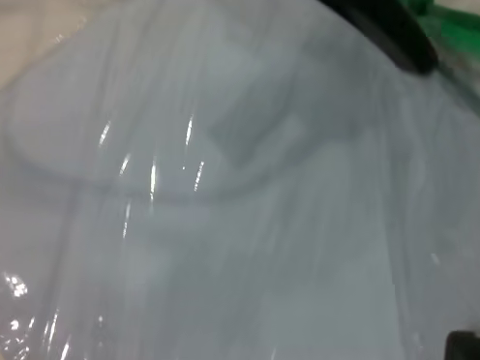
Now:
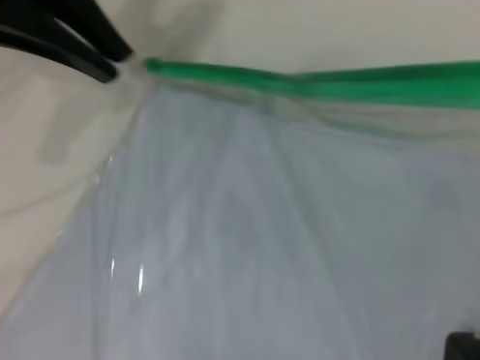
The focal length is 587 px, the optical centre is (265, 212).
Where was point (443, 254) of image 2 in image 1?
out of view
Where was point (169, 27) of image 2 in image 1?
out of view
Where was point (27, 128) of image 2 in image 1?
out of view
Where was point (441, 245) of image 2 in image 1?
out of view
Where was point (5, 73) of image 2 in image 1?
out of view
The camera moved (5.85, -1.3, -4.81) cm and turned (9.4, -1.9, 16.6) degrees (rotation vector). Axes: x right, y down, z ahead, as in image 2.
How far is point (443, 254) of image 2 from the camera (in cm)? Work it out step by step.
Same point in image 1: out of view, so can't triangulate
Depth ~ 25.1 cm
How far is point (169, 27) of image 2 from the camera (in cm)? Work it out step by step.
Same point in image 1: out of view, so can't triangulate
Depth ~ 38.2 cm
